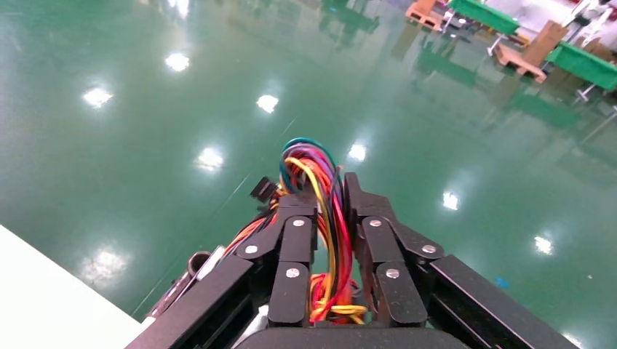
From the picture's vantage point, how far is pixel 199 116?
193.1 cm

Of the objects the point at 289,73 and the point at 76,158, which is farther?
the point at 289,73

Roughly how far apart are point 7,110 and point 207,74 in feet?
3.698

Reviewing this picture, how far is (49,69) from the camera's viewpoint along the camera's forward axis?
1.831 m

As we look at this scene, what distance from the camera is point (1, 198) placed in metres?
1.242

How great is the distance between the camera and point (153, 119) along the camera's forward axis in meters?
1.796

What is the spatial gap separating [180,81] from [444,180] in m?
1.872

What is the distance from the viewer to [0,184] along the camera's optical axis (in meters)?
1.282

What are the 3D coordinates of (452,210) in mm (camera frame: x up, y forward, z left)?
(-190, 1861, -837)

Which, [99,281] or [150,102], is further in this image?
[150,102]

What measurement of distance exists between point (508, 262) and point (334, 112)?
1444mm

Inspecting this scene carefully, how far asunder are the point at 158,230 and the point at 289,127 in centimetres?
107.3

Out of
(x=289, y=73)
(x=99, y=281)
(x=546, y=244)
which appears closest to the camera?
(x=99, y=281)

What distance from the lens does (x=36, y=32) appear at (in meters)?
2.028

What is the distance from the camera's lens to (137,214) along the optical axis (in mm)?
1365

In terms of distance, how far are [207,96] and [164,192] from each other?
862 mm

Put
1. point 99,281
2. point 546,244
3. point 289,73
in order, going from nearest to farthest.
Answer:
1. point 99,281
2. point 546,244
3. point 289,73

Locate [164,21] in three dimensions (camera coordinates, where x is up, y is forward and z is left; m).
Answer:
(1.317, 2.642, 1.229)

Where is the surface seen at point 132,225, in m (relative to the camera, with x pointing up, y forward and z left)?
(-0.200, 1.323, 0.745)

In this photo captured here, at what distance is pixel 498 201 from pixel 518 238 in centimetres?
28.2

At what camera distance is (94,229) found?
4.150 feet

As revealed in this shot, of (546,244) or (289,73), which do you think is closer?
(546,244)

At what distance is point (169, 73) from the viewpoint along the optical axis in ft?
7.055
